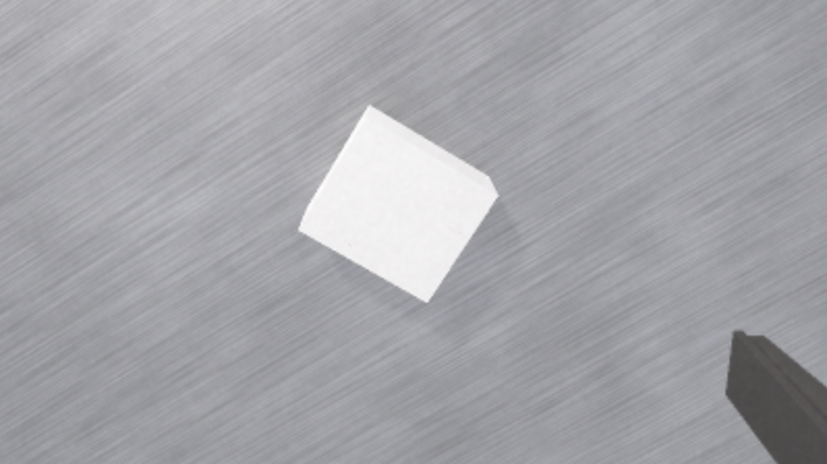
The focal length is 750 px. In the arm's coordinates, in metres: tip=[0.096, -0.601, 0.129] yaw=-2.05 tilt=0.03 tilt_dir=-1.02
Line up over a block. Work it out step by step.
Block: at (398, 204)
Spot straight below the gripper: (367, 166)
Gap right in the picture ~ 0.009 m
Gap up in the picture ~ -0.011 m
Picture right, in the arm's axes = (cos(yaw), sin(yaw)) = (cos(-2.05), sin(-2.05)) = (-0.461, -0.887)
Picture up, in the arm's axes = (-sin(yaw), cos(yaw)) = (0.887, -0.461)
Move = gap right * picture right + gap up * picture up = 0.009 * (-0.461, -0.887) + (-0.011) * (0.887, -0.461) = (-0.014, -0.003) m
New position = tip + move = (0.096, -0.601) + (-0.014, -0.003) = (0.082, -0.604) m
Length of the move = sqrt((-0.014)**2 + (-0.003)**2) = 0.014 m
Lined up already (within 0.02 m)? 0.014 < 0.02, so yes
